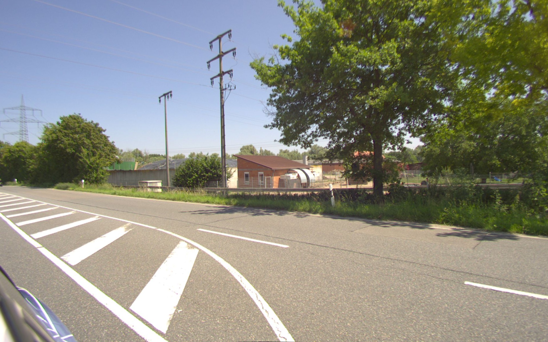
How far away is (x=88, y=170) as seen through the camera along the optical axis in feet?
107

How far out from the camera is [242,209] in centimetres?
1196

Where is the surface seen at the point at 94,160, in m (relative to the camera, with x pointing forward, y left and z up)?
(33.24, 20.51, 1.14)

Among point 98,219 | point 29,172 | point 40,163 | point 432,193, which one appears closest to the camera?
point 98,219

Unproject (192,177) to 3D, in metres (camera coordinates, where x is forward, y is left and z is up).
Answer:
(30.72, 8.34, -0.83)

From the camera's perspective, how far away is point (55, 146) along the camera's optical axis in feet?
115

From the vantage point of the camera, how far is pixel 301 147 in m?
17.7

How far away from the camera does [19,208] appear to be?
14483mm

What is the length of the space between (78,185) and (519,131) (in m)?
47.6

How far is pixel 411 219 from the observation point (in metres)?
8.39

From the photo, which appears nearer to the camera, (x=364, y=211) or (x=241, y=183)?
(x=364, y=211)

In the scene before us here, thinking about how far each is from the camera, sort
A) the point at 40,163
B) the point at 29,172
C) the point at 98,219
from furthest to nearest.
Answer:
the point at 29,172, the point at 40,163, the point at 98,219

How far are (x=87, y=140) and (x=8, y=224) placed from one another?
28.5 meters

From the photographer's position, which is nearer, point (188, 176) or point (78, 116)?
point (188, 176)

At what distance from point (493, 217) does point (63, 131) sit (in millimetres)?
41093

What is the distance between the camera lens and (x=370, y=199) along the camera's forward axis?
38.5 feet

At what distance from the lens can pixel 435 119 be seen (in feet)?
52.5

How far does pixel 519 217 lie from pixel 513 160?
3025 centimetres

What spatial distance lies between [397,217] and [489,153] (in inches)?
1162

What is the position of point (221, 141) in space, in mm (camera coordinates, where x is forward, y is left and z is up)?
(29625, 5058, 2921)

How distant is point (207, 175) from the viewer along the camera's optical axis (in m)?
29.9

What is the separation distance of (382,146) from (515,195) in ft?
22.0

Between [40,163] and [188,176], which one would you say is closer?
[188,176]
